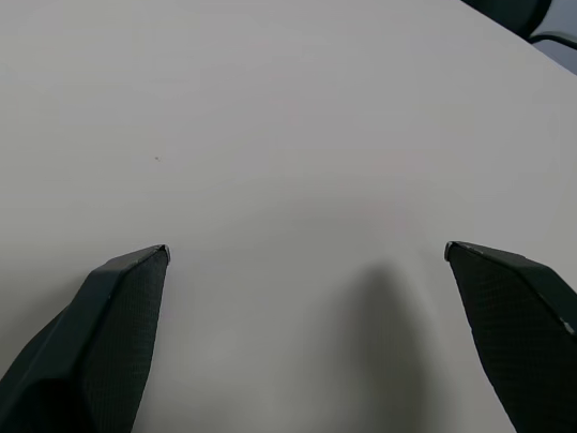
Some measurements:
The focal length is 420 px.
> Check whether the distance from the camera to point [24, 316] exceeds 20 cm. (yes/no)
No
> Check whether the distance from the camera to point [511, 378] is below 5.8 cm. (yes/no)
No
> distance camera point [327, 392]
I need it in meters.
0.094 m
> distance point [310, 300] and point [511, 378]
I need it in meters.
0.047 m
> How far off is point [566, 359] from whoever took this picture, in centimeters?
6.5 cm
